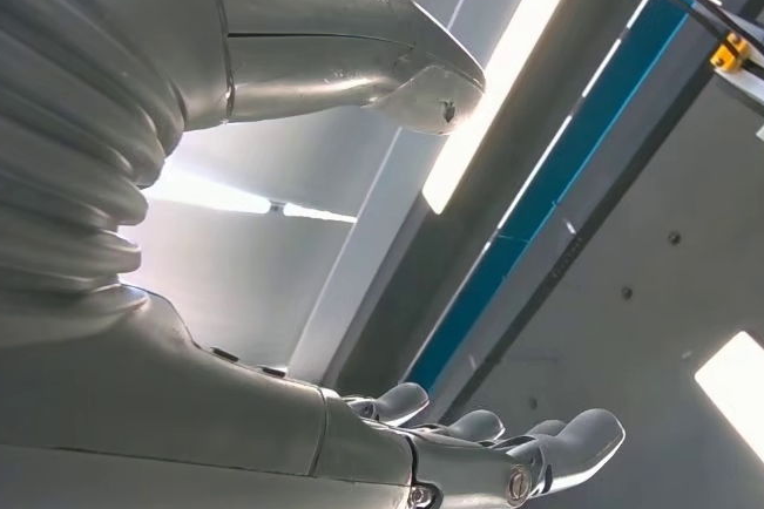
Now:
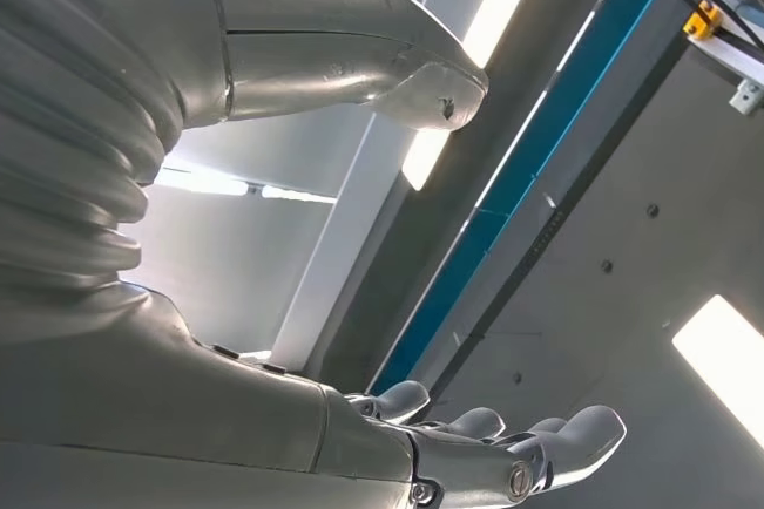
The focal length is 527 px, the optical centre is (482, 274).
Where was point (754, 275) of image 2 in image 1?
out of view
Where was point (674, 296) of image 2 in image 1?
[695, 326]
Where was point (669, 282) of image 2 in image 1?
[690, 312]
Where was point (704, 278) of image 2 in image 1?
[727, 310]
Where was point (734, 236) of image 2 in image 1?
[758, 268]
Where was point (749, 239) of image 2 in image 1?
out of view
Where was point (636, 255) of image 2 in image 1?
[657, 283]
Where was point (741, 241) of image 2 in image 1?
out of view
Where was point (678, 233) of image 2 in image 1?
[701, 263]
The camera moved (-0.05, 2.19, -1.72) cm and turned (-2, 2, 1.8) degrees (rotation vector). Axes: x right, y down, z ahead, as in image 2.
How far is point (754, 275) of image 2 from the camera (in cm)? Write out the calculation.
In image 1: out of view, so can't triangulate
Depth by eye ~ 201.0 cm
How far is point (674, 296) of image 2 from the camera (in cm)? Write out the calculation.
In image 1: (695, 326)
Lens distortion: small
With the camera's turn undone = (695, 326) rotated by (2, -2, -1.8) degrees = (675, 301)
Shift in y = 301 - 296 = 5 px, too small to triangulate
Depth by eye ~ 224.3 cm
